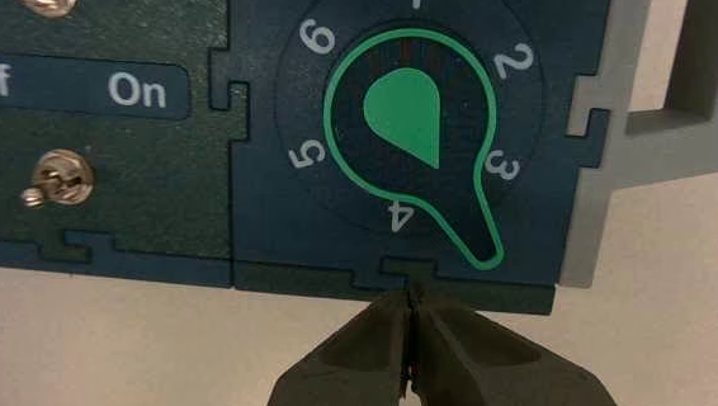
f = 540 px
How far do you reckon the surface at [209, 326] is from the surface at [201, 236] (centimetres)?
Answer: 12.8 centimetres.
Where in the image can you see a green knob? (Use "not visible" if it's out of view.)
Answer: [412, 121]
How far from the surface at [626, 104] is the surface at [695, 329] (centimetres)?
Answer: 16.8 centimetres.
